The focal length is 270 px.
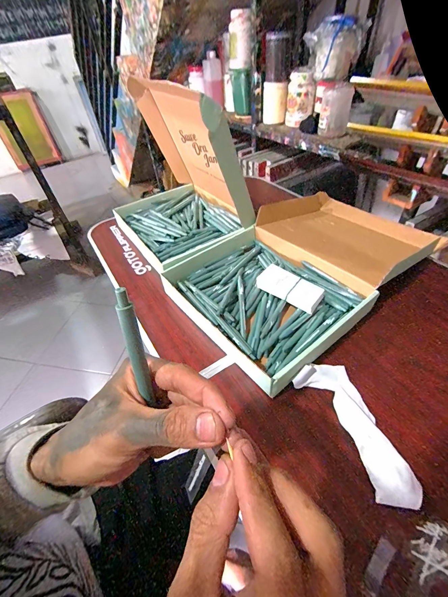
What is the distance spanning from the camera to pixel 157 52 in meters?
1.138

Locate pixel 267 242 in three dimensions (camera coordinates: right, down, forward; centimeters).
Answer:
(9.9, -13.0, 61.8)

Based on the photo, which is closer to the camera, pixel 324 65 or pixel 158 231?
pixel 158 231

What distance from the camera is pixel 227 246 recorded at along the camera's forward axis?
593 mm

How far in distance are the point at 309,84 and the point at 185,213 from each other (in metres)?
0.653

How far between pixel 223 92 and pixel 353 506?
148.5 centimetres

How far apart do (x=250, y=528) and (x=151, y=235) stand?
2.005 feet

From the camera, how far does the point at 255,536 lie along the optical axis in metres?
0.120

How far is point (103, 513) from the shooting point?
418 millimetres

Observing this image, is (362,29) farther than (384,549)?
Yes

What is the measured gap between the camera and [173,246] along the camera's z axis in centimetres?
60.6

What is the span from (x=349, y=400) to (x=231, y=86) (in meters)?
1.310

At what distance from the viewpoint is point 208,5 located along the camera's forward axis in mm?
1012

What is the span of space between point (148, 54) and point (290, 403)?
1474mm

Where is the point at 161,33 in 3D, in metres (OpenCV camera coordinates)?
(-0.242, -1.026, 1.044)

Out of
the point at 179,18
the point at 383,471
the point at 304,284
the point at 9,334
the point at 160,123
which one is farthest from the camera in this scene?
the point at 9,334

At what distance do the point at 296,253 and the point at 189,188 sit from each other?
1.352 ft

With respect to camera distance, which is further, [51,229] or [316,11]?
[51,229]

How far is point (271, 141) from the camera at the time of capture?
1.063 metres

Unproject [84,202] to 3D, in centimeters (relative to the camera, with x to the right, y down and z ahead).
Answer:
(-127.4, -87.2, 245.7)

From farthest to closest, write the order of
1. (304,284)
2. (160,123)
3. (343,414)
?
(160,123) → (304,284) → (343,414)

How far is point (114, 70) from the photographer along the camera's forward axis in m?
1.628

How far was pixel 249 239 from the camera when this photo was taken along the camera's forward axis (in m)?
0.619
